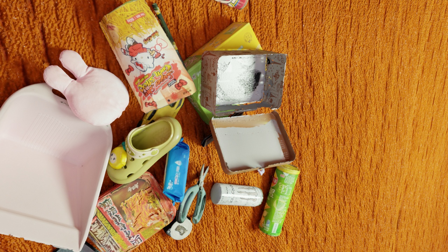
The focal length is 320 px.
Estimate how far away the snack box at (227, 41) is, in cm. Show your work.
Edges: (249, 22), (191, 103)
Actual size parallel to the image plane: about 23.7 cm
Size in pixels = sqrt((249 - 191)^2 + (103 - 22)^2) = 100 px
Distance = focal length * actual size / size in pixels = 320 * 23.7 / 100 = 75.8 cm
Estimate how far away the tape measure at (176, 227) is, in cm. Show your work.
Edges: (170, 236), (190, 219)
Actual size parallel to the image plane: about 6.8 cm
Size in pixels = sqrt((190 - 170)^2 + (236 - 219)^2) = 26 px
Distance = focal length * actual size / size in pixels = 320 * 6.8 / 26 = 83.7 cm
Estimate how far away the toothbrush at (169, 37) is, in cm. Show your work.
Edges: (155, 3), (184, 67)
Actual size parallel to the image plane: about 14.9 cm
Size in pixels = sqrt((184 - 155)^2 + (67 - 3)^2) = 70 px
Distance = focal length * actual size / size in pixels = 320 * 14.9 / 70 = 68.1 cm
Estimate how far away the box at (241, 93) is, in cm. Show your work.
Edges: (245, 50), (245, 172)
Actual size parallel to the image plane: about 26.7 cm
Size in pixels = 172 - 50 = 122 px
Distance = focal length * actual size / size in pixels = 320 * 26.7 / 122 = 70.0 cm
